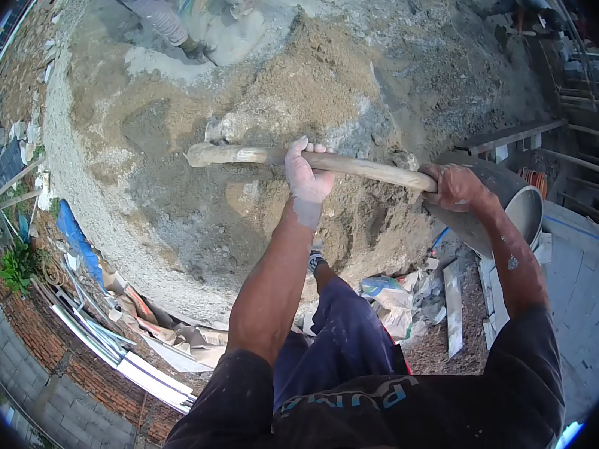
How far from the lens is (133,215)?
721 mm

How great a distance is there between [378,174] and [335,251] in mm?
697

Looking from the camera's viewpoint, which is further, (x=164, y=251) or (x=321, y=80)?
(x=164, y=251)

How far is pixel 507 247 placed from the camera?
24.1 centimetres

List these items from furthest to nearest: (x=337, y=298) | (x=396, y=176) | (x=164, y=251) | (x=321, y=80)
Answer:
(x=164, y=251) → (x=321, y=80) → (x=337, y=298) → (x=396, y=176)

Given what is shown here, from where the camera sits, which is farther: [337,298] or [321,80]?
[321,80]

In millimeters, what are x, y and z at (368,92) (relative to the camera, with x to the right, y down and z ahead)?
(288, -538, 804)

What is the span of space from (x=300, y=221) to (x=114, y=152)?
2.995 feet

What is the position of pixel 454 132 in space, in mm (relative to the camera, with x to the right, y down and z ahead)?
(1034, -599, 1187)

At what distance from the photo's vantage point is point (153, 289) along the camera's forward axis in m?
1.162

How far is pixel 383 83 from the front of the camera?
1084 mm

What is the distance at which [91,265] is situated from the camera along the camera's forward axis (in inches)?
55.46

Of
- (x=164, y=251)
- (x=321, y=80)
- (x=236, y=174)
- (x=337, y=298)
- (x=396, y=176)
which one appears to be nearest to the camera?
(x=396, y=176)

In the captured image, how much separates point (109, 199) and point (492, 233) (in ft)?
3.791

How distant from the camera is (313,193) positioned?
0.374 meters

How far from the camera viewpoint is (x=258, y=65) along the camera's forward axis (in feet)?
2.263

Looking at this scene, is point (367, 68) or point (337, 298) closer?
point (337, 298)

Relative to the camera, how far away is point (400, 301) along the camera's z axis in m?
1.413

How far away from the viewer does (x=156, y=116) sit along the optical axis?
62.3 centimetres

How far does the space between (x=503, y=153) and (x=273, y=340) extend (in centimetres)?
195.2

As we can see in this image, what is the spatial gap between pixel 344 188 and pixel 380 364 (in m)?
0.662

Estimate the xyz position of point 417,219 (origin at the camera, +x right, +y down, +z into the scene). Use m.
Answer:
(0.761, -0.029, 1.352)

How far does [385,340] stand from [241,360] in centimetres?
41.6
